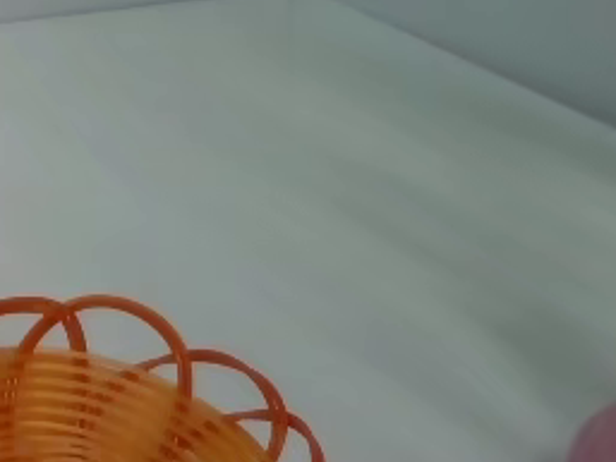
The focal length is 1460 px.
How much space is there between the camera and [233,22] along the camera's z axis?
2.662ft

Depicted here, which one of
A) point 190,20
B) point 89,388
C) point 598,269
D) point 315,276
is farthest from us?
point 190,20

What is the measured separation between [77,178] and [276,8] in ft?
1.132

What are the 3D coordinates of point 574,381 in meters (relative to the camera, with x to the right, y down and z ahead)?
(0.096, 0.055, 0.535)

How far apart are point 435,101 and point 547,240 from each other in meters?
0.166

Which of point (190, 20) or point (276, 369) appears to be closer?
point (276, 369)

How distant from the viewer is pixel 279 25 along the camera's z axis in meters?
0.839

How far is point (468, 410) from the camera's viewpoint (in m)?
0.489

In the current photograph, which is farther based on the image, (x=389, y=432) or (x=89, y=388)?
(x=389, y=432)

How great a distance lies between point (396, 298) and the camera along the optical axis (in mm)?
549

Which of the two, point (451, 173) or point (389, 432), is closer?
point (389, 432)

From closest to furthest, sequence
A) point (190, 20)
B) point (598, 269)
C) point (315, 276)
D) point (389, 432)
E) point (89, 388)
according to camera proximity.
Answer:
1. point (89, 388)
2. point (389, 432)
3. point (315, 276)
4. point (598, 269)
5. point (190, 20)

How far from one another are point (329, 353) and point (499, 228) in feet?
0.605

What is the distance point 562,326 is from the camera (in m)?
0.577

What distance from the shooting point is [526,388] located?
518 mm

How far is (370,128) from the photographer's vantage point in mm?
720

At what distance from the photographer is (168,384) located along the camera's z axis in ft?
1.321

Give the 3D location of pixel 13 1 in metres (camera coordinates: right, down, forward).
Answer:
(-0.137, -0.107, 0.674)

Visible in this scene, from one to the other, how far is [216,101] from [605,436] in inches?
11.97

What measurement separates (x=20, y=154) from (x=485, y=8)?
422mm

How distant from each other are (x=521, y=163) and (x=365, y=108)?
0.085 metres

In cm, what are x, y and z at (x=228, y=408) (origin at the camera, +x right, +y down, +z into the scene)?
(-2.4, 5.3, 43.9)

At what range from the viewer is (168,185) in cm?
57.3
